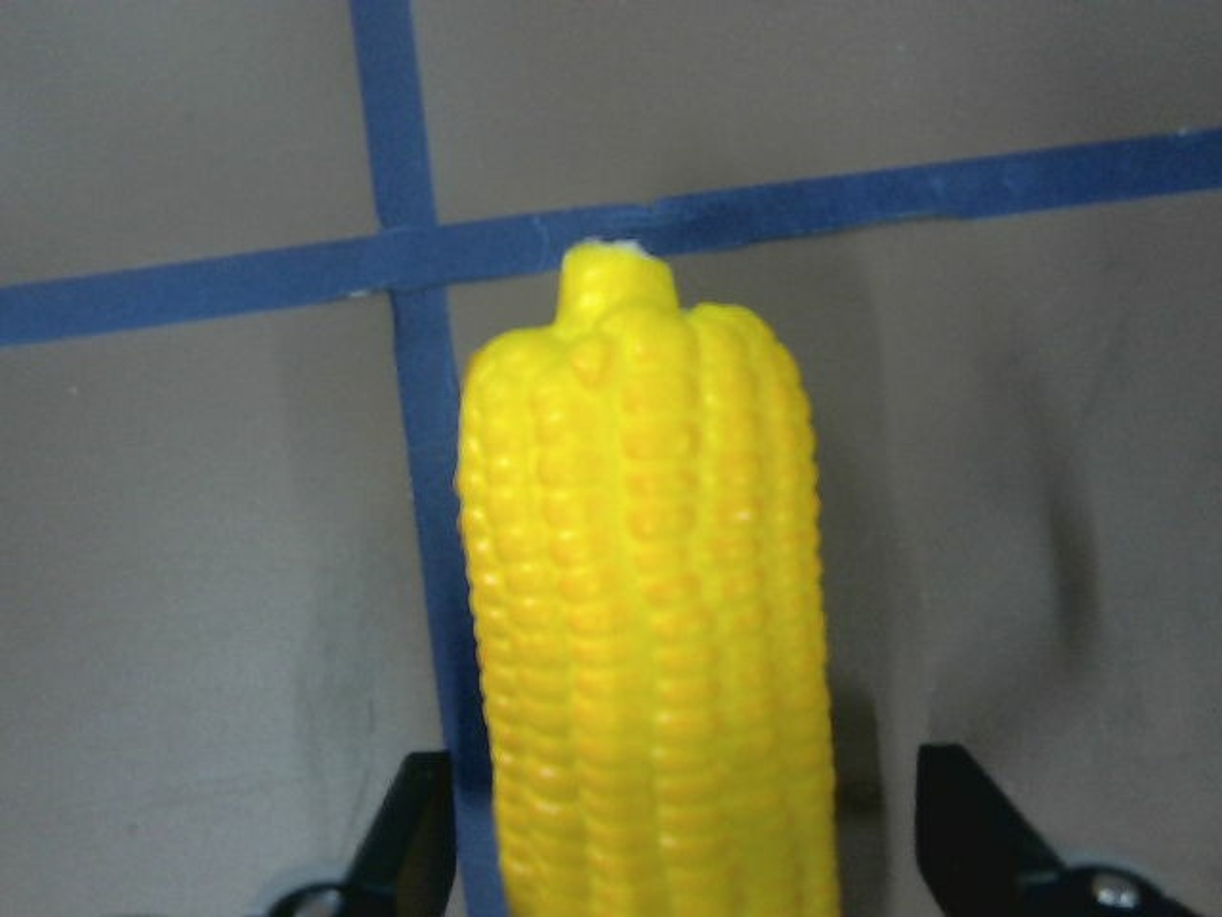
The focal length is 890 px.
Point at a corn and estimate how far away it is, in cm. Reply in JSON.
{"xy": [638, 440], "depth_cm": 10.5}
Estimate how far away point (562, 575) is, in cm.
10.7
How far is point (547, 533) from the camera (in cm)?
10.7
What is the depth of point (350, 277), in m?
0.151
